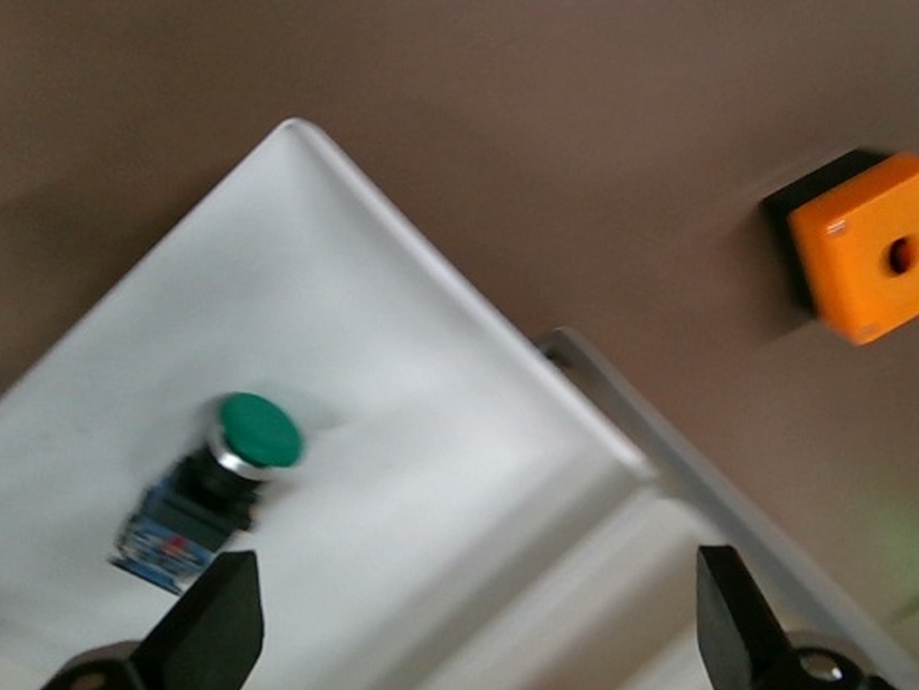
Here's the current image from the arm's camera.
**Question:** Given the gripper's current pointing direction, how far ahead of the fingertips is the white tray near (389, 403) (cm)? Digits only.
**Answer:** 16.9

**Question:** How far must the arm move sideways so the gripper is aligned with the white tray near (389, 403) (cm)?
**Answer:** left 4.9

